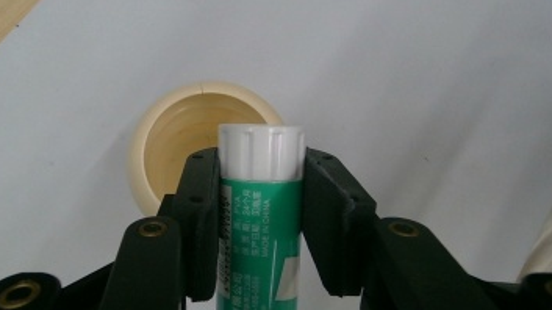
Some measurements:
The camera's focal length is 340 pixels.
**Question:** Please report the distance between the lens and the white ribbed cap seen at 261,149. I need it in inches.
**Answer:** 3.6 in.

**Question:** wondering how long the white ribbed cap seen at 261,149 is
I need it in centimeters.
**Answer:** That's around 2.4 cm.

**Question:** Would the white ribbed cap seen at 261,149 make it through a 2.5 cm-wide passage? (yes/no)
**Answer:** yes

